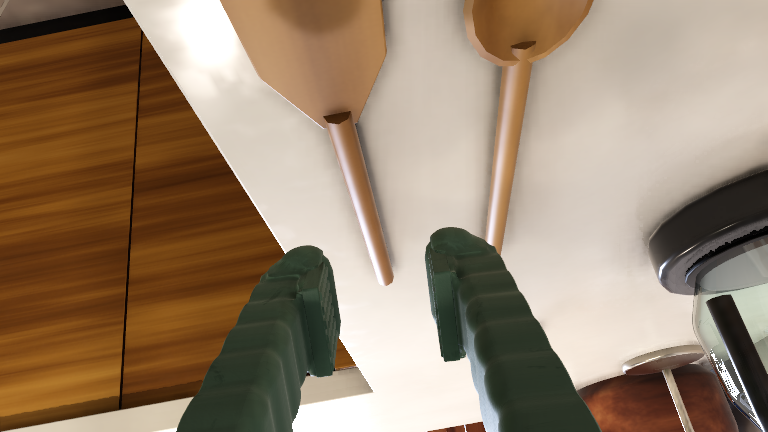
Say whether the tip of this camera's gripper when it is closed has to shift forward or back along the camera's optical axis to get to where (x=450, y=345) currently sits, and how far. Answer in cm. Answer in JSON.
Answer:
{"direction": "back", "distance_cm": 3.3}

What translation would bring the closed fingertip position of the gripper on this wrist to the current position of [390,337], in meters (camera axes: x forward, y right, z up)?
(0.362, 0.007, -0.093)

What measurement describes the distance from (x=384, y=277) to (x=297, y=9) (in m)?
0.244

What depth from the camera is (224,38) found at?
0.729 ft

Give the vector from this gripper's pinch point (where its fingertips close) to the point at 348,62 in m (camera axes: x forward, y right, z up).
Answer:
(0.002, -0.013, 0.090)

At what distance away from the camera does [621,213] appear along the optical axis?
1.365ft

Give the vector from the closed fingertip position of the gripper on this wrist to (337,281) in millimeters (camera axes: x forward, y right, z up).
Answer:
(214, -35, -20)

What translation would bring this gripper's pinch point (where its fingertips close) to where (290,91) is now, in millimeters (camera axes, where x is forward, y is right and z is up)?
(11, -38, 81)

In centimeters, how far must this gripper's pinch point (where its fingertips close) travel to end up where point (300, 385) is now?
5.8

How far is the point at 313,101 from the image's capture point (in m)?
0.251

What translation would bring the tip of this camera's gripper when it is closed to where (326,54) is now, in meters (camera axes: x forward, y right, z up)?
(-0.004, -0.022, 0.092)

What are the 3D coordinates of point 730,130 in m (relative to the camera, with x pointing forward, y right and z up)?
(0.339, 0.199, 0.049)

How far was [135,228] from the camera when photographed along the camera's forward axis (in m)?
1.001

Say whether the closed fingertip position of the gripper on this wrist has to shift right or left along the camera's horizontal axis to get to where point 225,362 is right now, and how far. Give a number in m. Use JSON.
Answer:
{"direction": "left", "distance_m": 0.040}

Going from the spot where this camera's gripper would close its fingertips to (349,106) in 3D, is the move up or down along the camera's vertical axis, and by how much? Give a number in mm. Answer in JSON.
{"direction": "up", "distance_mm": 77}

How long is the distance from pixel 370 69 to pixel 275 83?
0.039 metres

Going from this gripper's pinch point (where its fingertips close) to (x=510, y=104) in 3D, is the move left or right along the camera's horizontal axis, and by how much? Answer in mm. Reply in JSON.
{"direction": "right", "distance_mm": 58}

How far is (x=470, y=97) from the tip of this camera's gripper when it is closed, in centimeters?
10.4

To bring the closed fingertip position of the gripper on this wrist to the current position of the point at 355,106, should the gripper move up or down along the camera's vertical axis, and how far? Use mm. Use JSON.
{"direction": "up", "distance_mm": 77}
